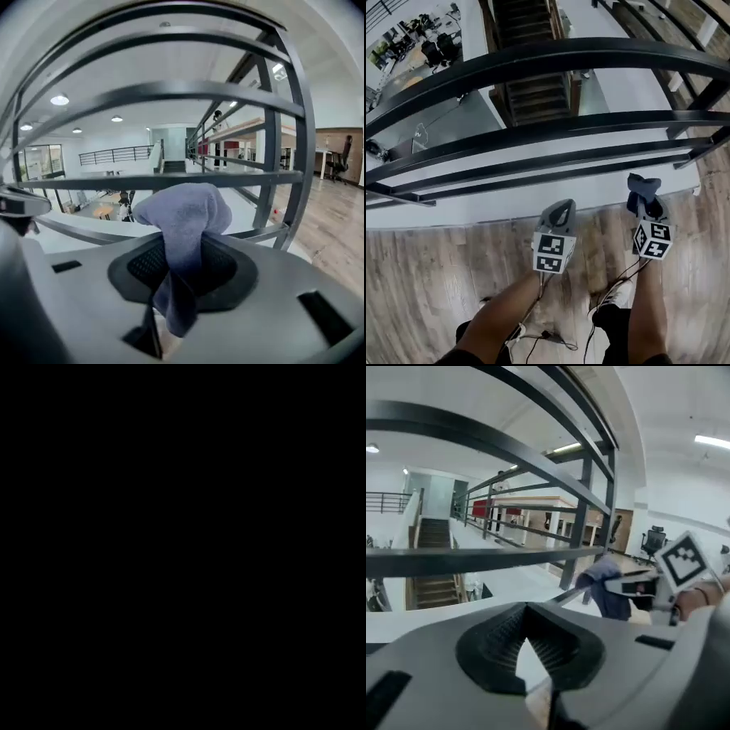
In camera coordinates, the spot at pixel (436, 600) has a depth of 2.42m.
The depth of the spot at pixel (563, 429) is 2.79m.
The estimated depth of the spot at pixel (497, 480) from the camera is 1.37m.
